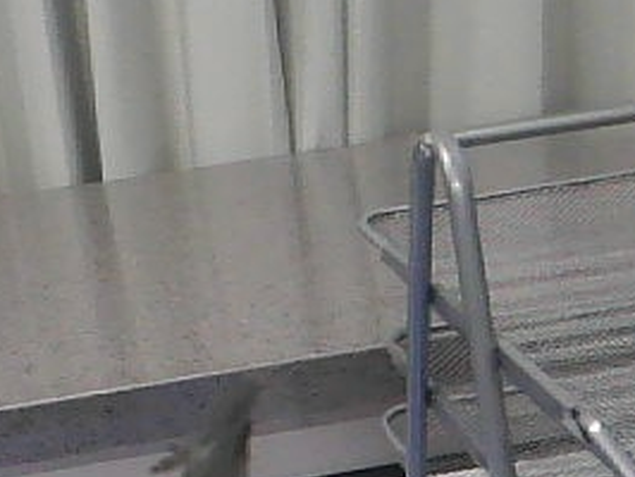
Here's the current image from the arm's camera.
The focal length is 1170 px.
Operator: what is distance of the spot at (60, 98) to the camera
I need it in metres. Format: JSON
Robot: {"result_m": 1.21}
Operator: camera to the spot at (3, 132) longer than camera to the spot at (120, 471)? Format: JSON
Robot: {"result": true}
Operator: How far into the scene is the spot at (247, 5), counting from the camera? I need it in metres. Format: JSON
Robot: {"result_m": 1.23}
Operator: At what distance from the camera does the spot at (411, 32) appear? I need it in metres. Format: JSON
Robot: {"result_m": 1.31}
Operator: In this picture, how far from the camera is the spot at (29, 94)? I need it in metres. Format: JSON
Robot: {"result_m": 1.20}
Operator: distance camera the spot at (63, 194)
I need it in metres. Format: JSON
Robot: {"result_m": 1.21}
